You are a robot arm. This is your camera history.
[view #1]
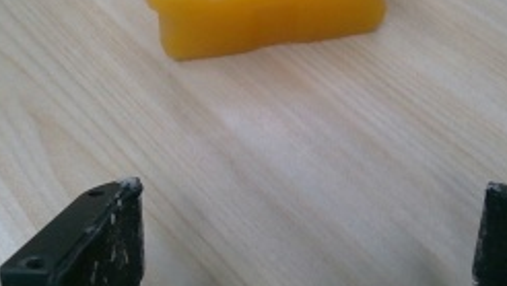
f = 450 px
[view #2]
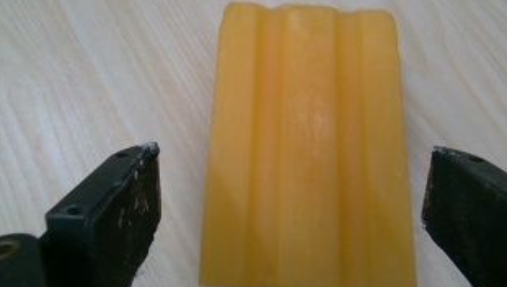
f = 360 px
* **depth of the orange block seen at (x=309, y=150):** 12.5 centimetres.
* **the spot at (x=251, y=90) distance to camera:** 13.1 centimetres.
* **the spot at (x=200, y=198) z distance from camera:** 15.3 centimetres.
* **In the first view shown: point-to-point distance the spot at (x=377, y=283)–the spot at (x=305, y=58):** 7.4 centimetres.
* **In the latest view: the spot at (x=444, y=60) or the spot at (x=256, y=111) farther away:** The spot at (x=444, y=60).
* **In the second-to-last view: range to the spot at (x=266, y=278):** 11.5 centimetres.
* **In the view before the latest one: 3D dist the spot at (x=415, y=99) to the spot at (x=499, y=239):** 6.5 centimetres.
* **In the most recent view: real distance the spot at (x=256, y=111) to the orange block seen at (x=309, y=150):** 2.4 centimetres.
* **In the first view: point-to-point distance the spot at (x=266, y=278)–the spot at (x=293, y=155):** 3.7 centimetres.
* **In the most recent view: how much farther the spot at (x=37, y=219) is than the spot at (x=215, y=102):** 2.0 centimetres.
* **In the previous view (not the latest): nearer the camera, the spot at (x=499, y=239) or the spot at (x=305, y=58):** The spot at (x=499, y=239).
